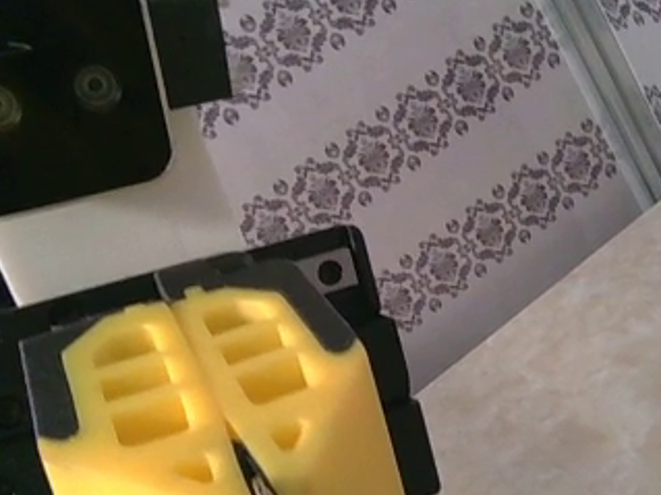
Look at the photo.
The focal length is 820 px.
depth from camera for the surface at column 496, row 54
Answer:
31.8 inches
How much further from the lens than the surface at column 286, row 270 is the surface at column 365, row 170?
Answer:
25.0 inches
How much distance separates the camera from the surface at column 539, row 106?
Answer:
32.6 inches
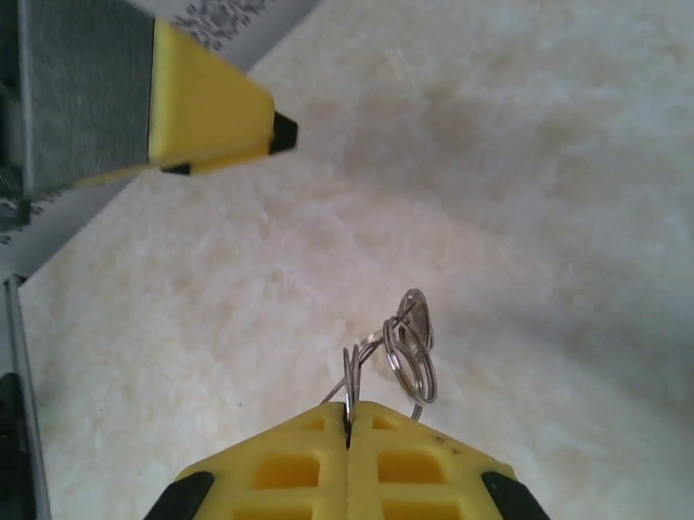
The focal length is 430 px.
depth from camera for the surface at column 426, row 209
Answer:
13.3 inches
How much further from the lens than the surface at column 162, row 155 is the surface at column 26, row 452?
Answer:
10.8 inches
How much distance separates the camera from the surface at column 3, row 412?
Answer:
16.4 inches
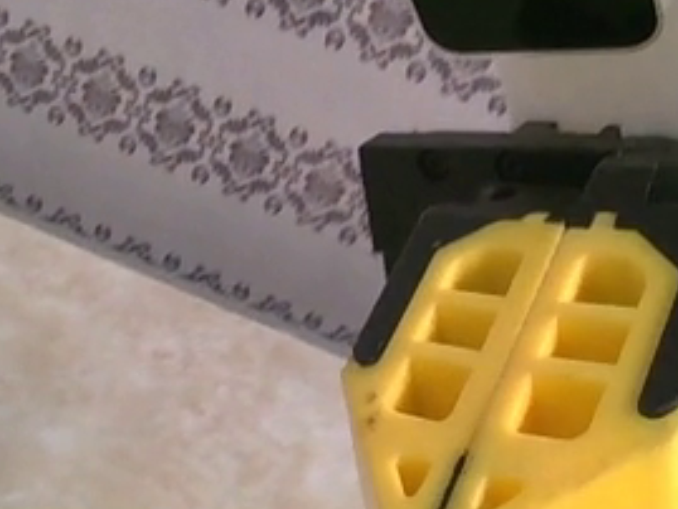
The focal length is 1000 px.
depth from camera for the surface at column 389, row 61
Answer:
26.8 inches
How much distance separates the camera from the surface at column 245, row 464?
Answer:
21.3 inches
